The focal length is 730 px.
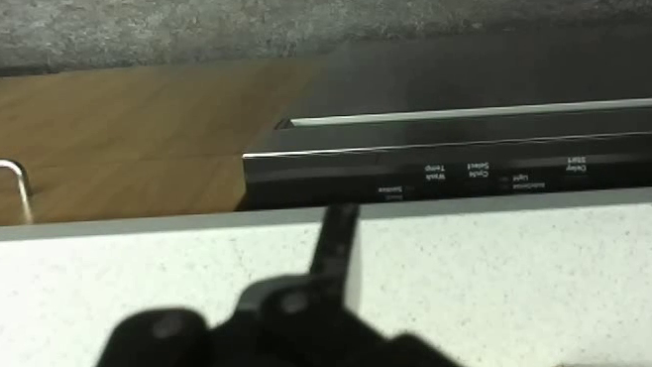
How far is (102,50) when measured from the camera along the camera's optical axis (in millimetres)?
1351

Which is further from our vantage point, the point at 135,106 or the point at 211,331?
the point at 135,106

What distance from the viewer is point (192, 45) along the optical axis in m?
1.325

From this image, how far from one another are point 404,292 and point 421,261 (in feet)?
0.079

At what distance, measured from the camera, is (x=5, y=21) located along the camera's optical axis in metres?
1.358

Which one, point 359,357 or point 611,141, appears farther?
point 611,141

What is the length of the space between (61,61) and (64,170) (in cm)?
77.3

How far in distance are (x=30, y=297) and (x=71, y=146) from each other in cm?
29.0

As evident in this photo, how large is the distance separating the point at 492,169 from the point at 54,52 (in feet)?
3.543

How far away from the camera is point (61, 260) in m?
0.487

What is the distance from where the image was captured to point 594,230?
1.440 ft

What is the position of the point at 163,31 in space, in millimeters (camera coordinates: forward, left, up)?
(1325, 286, 273)

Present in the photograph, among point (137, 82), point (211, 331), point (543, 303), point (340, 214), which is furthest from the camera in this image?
point (137, 82)

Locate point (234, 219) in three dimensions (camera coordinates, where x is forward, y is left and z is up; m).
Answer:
(0.476, 0.057, -0.023)

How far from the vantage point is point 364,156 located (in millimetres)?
512

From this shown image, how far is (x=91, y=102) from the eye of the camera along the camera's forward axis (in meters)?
0.997

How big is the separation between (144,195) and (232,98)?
1.277 feet

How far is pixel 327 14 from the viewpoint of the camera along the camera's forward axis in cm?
127.2

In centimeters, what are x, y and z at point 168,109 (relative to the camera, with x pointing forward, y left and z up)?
(90.2, 18.7, 9.0)

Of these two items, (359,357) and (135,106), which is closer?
(359,357)

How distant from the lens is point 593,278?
17.69 inches

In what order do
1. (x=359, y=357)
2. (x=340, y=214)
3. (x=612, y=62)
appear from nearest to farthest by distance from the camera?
(x=359, y=357) → (x=340, y=214) → (x=612, y=62)

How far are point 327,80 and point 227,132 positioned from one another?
12.8cm
